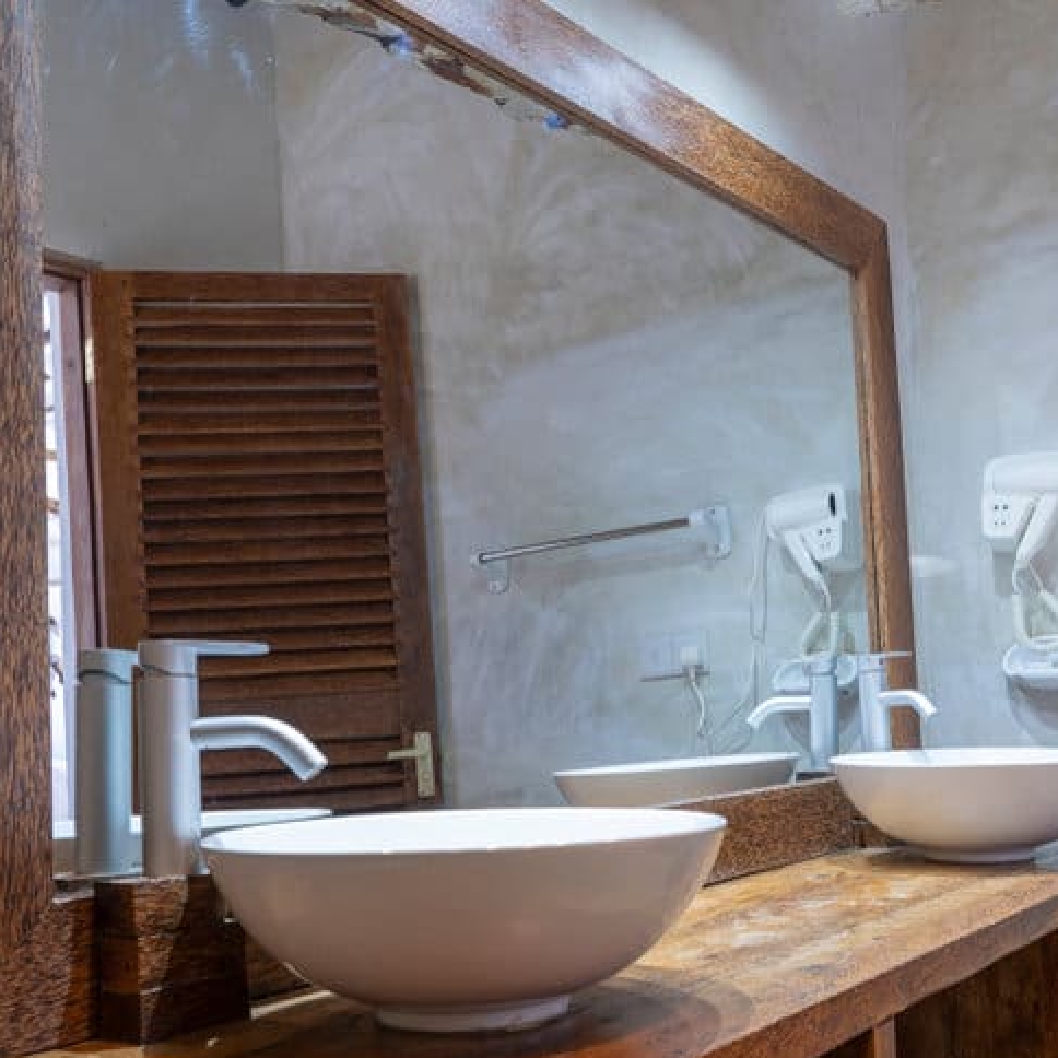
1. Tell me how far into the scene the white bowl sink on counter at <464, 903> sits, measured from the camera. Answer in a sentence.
Its depth is about 4.1 feet.
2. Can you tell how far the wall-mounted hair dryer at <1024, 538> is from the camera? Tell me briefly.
Maybe 9.5 feet.
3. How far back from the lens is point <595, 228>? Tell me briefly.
Around 7.4 feet.
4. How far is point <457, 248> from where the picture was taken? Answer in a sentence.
Its depth is about 6.4 feet.
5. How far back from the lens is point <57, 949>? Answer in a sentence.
Point <57, 949> sits about 4.7 feet away.
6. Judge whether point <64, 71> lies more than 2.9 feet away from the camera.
yes
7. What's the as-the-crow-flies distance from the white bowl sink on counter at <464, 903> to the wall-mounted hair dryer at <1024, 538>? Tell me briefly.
Estimated: 6.3 feet.
